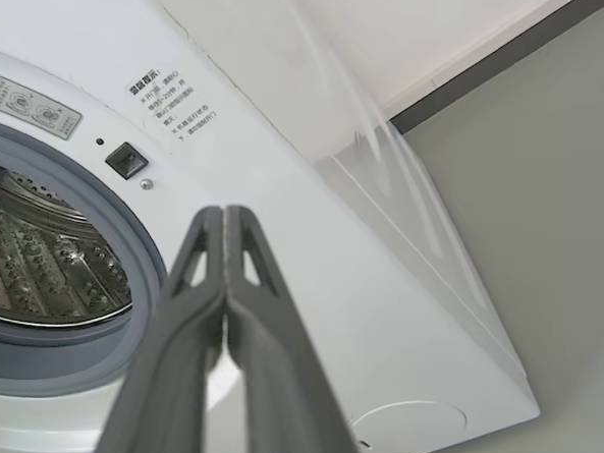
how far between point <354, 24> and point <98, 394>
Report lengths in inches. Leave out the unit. 28
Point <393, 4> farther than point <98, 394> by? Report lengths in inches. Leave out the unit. 13
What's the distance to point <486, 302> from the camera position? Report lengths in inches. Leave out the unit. 25
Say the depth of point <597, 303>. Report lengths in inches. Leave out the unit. 24
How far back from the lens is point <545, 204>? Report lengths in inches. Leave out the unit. 28
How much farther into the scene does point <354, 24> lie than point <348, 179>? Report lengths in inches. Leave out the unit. 19
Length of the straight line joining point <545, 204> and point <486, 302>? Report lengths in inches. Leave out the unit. 7
